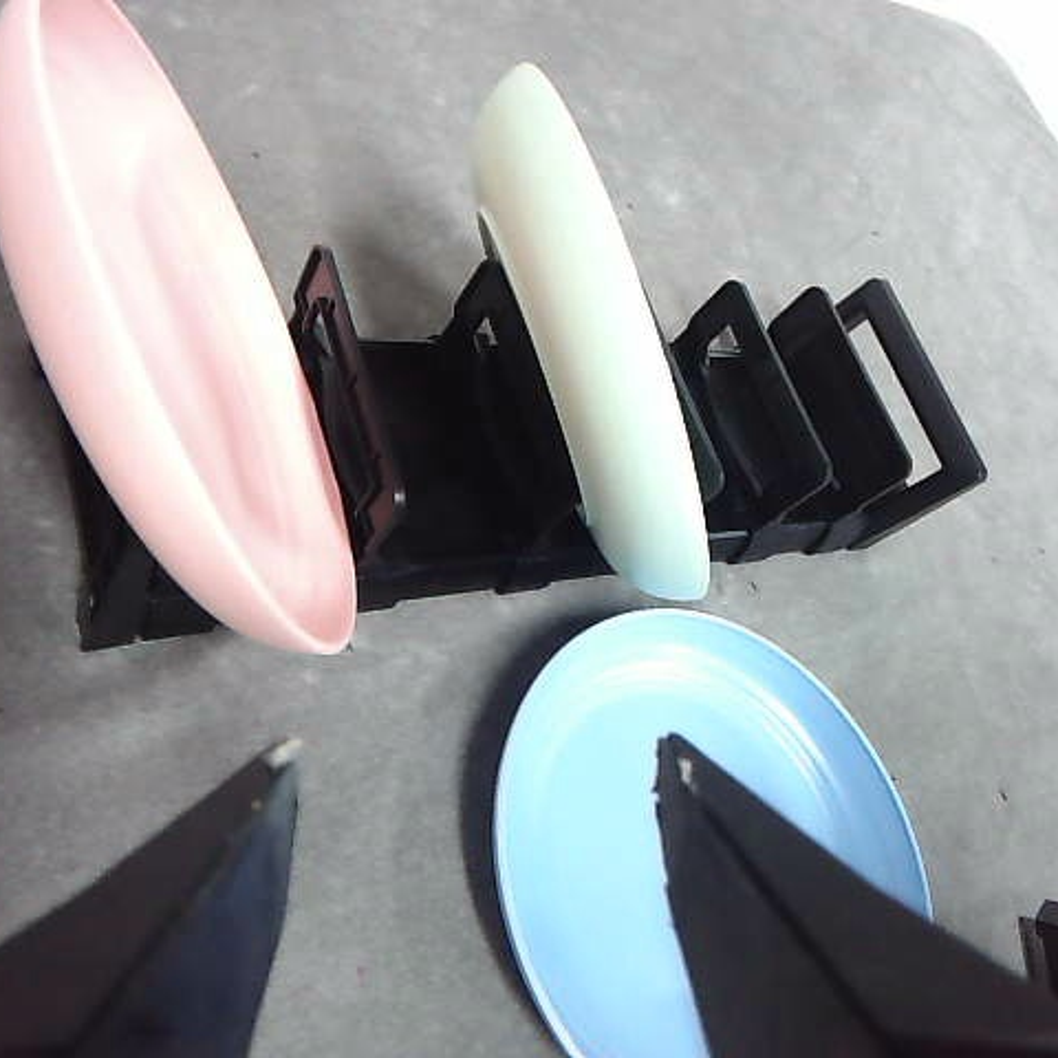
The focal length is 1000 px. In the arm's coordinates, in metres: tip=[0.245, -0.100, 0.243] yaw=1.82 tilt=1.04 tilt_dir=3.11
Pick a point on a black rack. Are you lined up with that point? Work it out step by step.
Black rack: pixel (459, 497)
Spot straight below the gripper: (163, 1043)
Gap right in the image ≈ 0.080 m
Gap up in the image ≈ 0.204 m
Image right, in the arm's axes = (cos(yaw), sin(yaw)) = (cos(1.82), sin(1.82)) = (-0.247, 0.969)
Image up, in the arm's axes = (-sin(yaw), cos(yaw)) = (-0.969, -0.247)
Move = gap right × image right + gap up × image up = 0.080 × (-0.247, 0.969) + 0.204 × (-0.969, -0.247) = (-0.217, 0.027) m
Goal = tip + move = (0.245, -0.100) + (-0.217, 0.027) = (0.028, -0.073) m
Distance to move = √((-0.217)² + 0.027²) = 0.219 m
Lined up (within 0.02 m)? 0.219 ≥ 0.02, so no
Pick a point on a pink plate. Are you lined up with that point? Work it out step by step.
Pink plate: pixel (146, 303)
Spot straight below the gripper: (163, 1043)
Gap right in the image ≈ -0.054 m
Gap up in the image ≈ 0.182 m
Image right, in the arm's axes = (cos(yaw), sin(yaw)) = (cos(1.82), sin(1.82)) = (-0.247, 0.969)
Image up, in the arm's axes = (-sin(yaw), cos(yaw)) = (-0.969, -0.247)
Move = gap right × image right + gap up × image up = -0.054 × (-0.247, 0.969) + 0.182 × (-0.969, -0.247) = (-0.163, -0.097) m
Goal = tip + move = (0.245, -0.100) + (-0.163, -0.097) = (0.082, -0.197) m
Distance to move = √((-0.163)² + (-0.097)²) = 0.190 m
Lined up (within 0.02 m)? 0.190 ≥ 0.02, so no
